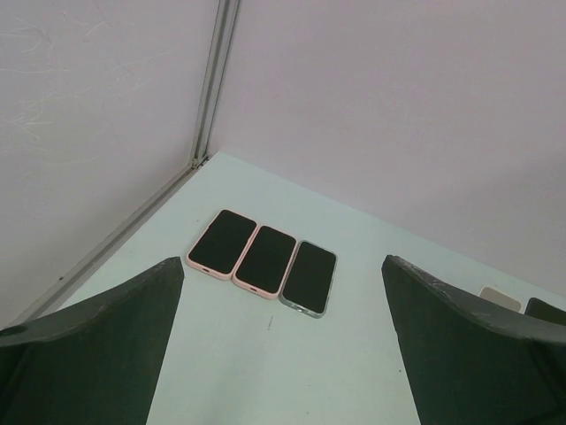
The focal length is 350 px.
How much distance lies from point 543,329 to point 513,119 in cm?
67.8

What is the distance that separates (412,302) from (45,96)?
0.384m

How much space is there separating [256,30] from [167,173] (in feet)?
1.057

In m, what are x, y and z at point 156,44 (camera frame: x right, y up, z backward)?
(-0.181, 0.239, -0.480)

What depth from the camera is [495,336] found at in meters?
0.069

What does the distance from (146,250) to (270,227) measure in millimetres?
215

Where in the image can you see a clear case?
(309, 276)

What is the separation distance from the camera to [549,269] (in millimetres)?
758

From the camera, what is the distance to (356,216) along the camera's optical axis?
765 millimetres

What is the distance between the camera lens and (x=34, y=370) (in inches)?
2.46

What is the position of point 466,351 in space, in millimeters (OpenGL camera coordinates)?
(42, -32, -80)

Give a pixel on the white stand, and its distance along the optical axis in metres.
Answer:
[500,297], 0.508 metres

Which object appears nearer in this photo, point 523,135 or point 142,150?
point 142,150

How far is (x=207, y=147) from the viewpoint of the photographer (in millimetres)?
797

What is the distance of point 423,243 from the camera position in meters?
0.771

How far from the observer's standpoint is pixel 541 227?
2.327 ft

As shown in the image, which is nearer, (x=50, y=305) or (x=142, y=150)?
(x=50, y=305)

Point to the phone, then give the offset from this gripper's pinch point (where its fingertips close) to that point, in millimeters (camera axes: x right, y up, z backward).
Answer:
(546, 310), offset (391, -124, -361)

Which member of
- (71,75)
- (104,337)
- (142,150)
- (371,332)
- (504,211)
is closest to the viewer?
(104,337)

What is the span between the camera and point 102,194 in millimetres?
501
